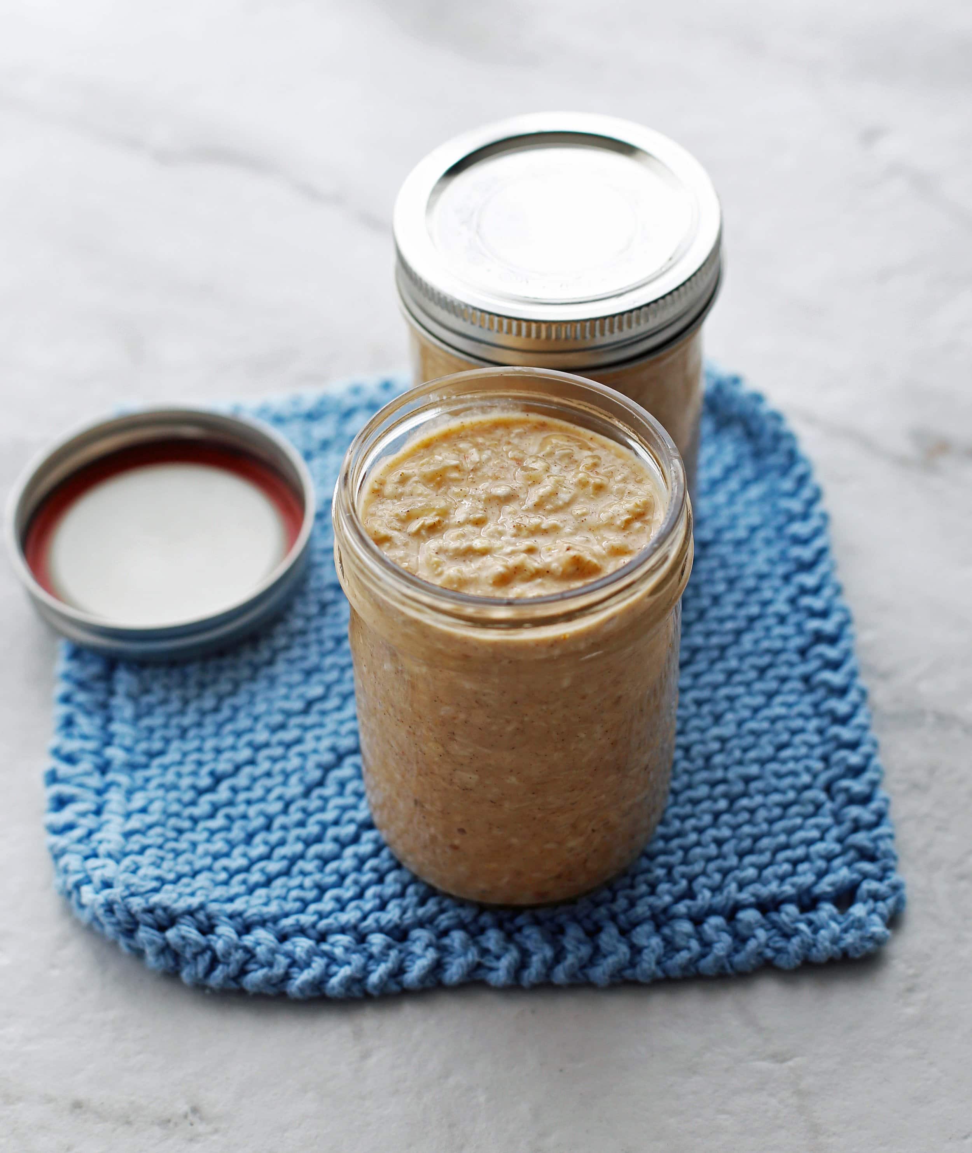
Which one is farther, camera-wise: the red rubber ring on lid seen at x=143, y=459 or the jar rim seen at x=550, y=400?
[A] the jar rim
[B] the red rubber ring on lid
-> [B] the red rubber ring on lid
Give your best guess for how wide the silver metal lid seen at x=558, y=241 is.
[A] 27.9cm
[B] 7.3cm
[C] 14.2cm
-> [B] 7.3cm
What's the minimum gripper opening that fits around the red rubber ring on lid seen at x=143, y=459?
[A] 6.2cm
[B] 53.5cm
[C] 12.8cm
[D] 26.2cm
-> [A] 6.2cm
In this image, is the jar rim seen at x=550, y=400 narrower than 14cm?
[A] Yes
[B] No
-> [A] Yes
